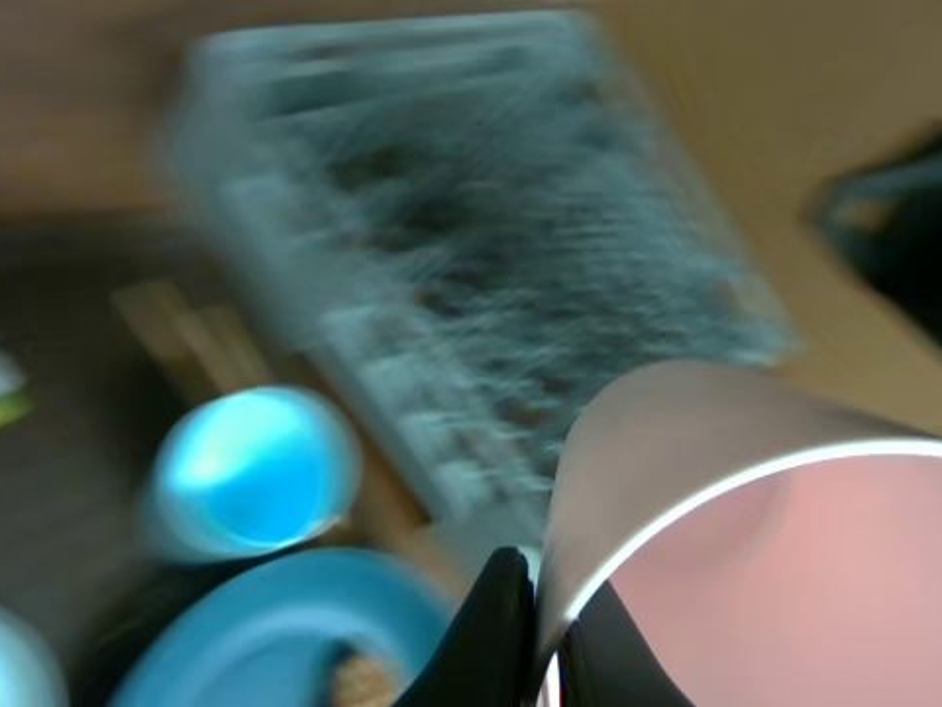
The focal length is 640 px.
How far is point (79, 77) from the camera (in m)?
0.40
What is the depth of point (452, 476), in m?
0.41
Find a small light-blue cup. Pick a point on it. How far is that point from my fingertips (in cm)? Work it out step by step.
Where the fingertips would meet: at (538, 580), depth ≈ 9.5 cm
Small light-blue cup: at (258, 462), depth ≈ 31.1 cm
Ahead = object depth − fingertip depth = 31.1 − 9.5 = 21.6 cm
Right of the fingertips ≈ -13.9 cm
Down from the fingertips ≈ 1.9 cm
Straight-line distance = √(ahead² + right² + down²) = √(21.6² + (-13.9)² + 1.9²) = 25.8 cm
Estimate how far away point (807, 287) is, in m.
0.90
